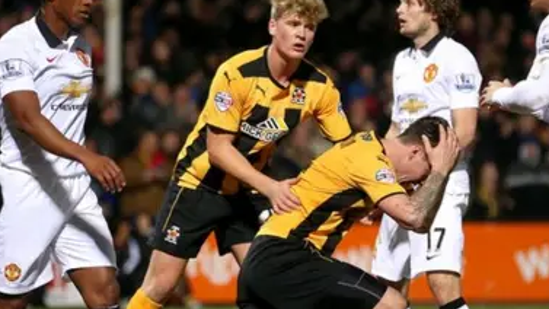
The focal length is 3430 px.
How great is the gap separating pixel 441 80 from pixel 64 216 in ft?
13.6

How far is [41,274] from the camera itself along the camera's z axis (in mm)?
18609

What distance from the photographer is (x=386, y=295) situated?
19.1 meters

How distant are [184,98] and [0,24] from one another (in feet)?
13.7

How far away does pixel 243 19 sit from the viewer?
5371cm

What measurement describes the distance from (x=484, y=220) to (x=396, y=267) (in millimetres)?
21756

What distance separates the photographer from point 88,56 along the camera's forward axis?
1890 cm

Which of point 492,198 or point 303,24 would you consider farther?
point 492,198

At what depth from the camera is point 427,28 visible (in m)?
22.1

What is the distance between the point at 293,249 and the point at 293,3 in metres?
1.50

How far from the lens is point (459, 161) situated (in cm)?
2157

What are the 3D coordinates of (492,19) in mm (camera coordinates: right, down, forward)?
(3615, -2229, 56777)

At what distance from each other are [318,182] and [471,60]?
319 centimetres

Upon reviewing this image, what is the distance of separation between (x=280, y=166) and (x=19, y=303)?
81.2ft

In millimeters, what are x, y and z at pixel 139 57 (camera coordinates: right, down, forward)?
(-2046, -1463, 51781)

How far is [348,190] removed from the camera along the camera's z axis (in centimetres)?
1886

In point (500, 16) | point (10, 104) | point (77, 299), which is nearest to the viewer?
point (10, 104)

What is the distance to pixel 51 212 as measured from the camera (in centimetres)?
1841

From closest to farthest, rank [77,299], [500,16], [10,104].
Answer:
[10,104] → [77,299] → [500,16]

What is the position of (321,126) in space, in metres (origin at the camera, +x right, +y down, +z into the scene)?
(0.28, -0.17, 20.62)

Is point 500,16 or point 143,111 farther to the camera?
point 500,16

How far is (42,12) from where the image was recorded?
732 inches

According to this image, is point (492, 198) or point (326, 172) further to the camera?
point (492, 198)
